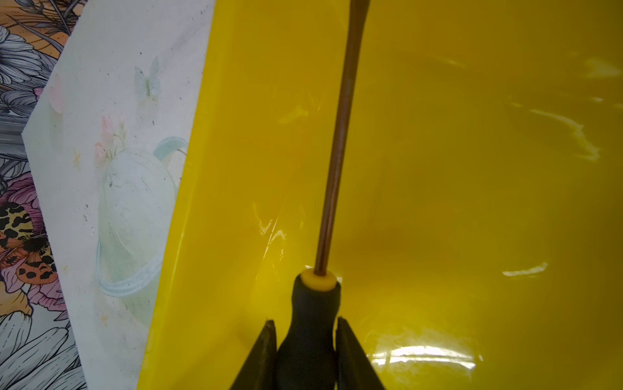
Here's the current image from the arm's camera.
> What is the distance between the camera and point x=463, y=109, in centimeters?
9.8 cm
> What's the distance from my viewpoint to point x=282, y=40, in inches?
3.5 in
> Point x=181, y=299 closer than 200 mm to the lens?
yes
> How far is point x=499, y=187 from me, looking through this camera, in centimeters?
9.6 cm
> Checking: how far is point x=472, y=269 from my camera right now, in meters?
0.106 m
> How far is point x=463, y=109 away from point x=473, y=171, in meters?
0.027 m
